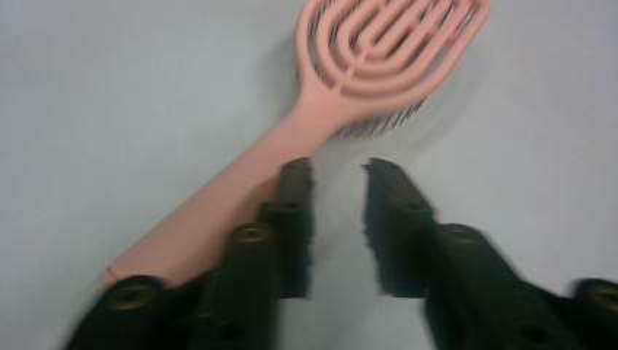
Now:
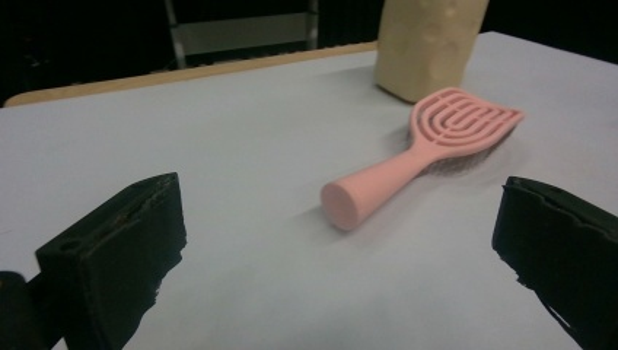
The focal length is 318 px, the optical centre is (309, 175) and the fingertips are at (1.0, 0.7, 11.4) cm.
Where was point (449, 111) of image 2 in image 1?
[367, 11]
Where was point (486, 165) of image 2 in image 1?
[419, 109]
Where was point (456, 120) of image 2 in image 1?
[377, 33]
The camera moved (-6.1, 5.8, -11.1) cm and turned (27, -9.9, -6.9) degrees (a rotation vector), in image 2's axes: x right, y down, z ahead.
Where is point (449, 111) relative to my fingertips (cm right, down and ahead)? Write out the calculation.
Same point in image 1: (367, 11)
Lens distortion: small
Without the rotation = (367, 11) rotated by (-27, 9.9, 6.9) degrees = (427, 180)
Parallax in y = 180 − 111 = 69 px
Pixels from centre = 180 − 175 = 5 px
Depth = (focal length × move down − pixels from centre × move ahead) ÷ parallax = (318 × 5.8 − 5 × (-11.1)) ÷ 69 = (1844.4 − (-55.5)) ÷ 69 = 1899.9 ÷ 69 = 27.5 cm
Right of the camera = (x − centre x) × depth ÷ focal length = (449 − 309) × 27.5 ÷ 318 = 12.1 cm
Down from the camera = (y − centre y) × depth ÷ focal length = (111 − 175) × 27.5 ÷ 318 = -5.5 cm
From the fingertips = (right, down, depth) − fingertips = (12.1, -5.5, 27.5) − (1.0, 0.7, 11.4) = (11.1, -6.2, 16.1) cm
Would the fingertips close on that exact spot? no
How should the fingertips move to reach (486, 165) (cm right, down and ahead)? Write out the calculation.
Same point in image 1: (419, 109)
Lens distortion: small
Without the rotation = (419, 109) rotated by (-27, 9.9, 6.9) degrees = (488, 282)
Parallax in y = 282 − 165 = 117 px
Pixels from centre = 282 − 175 = 107 px
Depth = (focal length × move down − pixels from centre × move ahead) ÷ parallax = (318 × 5.8 − 107 × (-11.1)) ÷ 117 = (1844.4 − (-1187.7)) ÷ 117 = 3032.1 ÷ 117 = 25.9 cm
Right of the camera = (x − centre x) × depth ÷ focal length = (486 − 309) × 25.9 ÷ 318 = 14.4 cm
Down from the camera = (y − centre y) × depth ÷ focal length = (165 − 175) × 25.9 ÷ 318 = -0.8 cm
From the fingertips = (right, down, depth) − fingertips = (14.4, -0.8, 25.9) − (1.0, 0.7, 11.4) = (13.4, -1.5, 14.5) cm
Would the fingertips close on that exact spot? no
